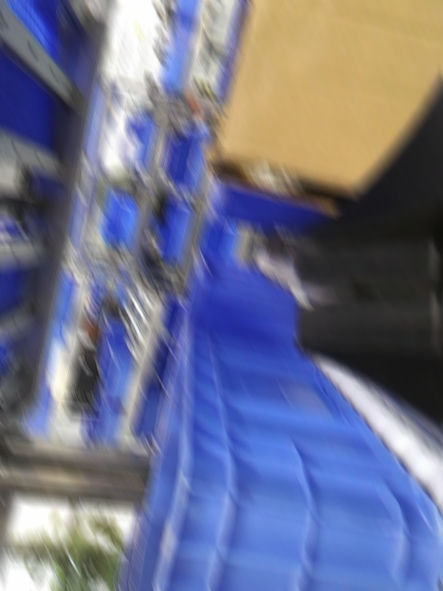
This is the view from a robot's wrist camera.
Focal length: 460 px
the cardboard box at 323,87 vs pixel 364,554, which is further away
cardboard box at 323,87
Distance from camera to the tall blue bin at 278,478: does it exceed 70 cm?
nope
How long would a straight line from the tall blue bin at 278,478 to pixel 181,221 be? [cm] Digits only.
248.8
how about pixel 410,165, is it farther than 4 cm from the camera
yep
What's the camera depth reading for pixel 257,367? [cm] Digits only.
50.4
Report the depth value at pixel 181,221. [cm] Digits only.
270.5
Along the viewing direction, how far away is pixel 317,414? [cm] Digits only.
38.5
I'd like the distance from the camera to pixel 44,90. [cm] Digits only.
82.5
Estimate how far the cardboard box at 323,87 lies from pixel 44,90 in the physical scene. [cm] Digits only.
66.5
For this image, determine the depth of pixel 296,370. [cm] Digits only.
51.5
